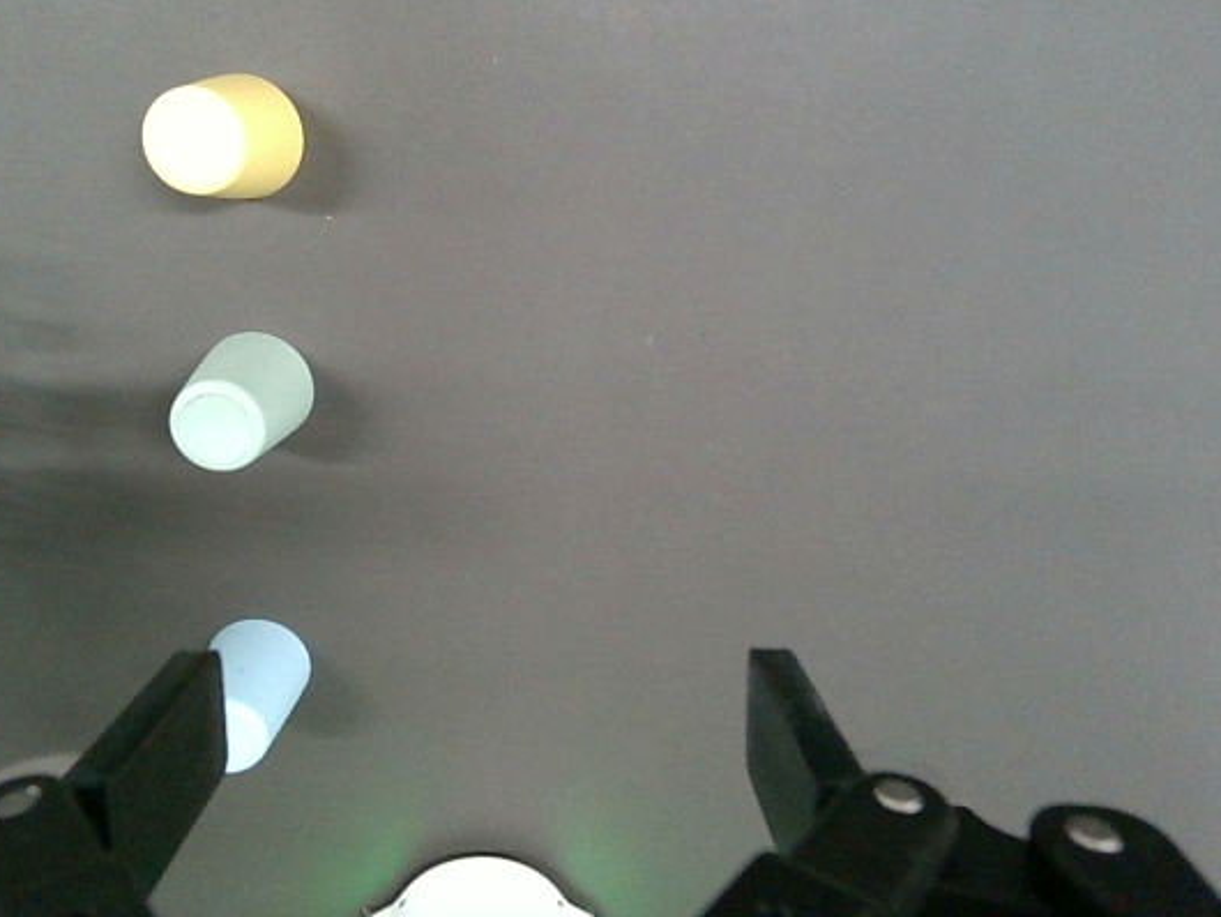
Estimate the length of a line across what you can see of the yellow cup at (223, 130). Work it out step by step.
Real span ≈ 6.9 cm
Endpoints: (223, 74), (223, 196)
Span in pixels = 196 - 74 = 122 px
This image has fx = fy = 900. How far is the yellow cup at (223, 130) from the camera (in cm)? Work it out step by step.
Depth = focal length * real span / span in pixels = 900 * 6.9 / 122 = 50.9 cm
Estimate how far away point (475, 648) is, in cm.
65.7
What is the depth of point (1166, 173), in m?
0.572
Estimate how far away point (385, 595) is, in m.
0.643
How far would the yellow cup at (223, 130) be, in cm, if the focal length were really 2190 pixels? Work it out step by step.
Depth = focal length * real span / span in pixels = 2190 * 6.9 / 122 = 123.9 cm
